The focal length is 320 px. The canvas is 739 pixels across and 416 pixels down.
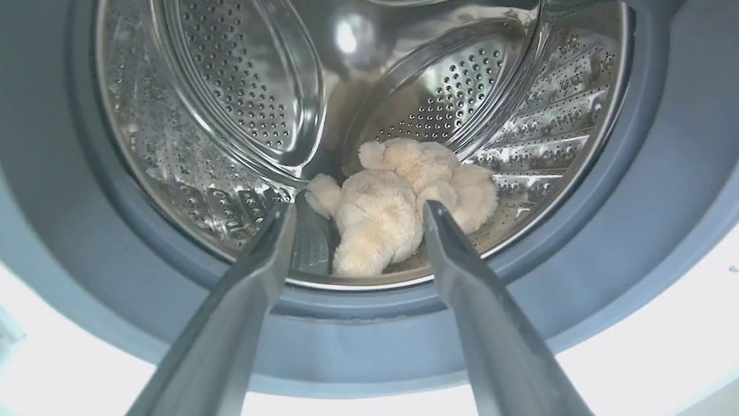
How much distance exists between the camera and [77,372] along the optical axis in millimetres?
192

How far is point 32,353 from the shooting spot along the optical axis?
0.178 m

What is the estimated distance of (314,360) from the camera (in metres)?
0.225

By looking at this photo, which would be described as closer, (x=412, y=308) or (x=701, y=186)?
(x=701, y=186)

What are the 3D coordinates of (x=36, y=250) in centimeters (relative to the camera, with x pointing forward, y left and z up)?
(11.9, 13.0, -1.7)

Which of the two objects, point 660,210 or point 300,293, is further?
point 300,293

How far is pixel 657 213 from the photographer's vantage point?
0.175 meters

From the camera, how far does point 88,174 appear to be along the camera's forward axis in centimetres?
15.0

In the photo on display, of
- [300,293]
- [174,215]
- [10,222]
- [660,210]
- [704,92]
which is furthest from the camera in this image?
[300,293]

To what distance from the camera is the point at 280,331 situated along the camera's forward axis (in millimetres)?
230

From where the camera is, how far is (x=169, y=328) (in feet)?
0.562

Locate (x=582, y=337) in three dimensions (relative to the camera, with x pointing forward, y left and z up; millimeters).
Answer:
(199, -132, -81)

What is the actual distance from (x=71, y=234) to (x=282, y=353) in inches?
5.49

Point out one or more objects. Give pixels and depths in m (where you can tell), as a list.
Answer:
- gasket (673,160): 0.164 m
- plush laundry (405,203)

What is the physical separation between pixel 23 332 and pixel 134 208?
8.7cm

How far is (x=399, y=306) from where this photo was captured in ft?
0.896

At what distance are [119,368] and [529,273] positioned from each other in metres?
0.282

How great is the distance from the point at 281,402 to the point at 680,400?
27.9 centimetres
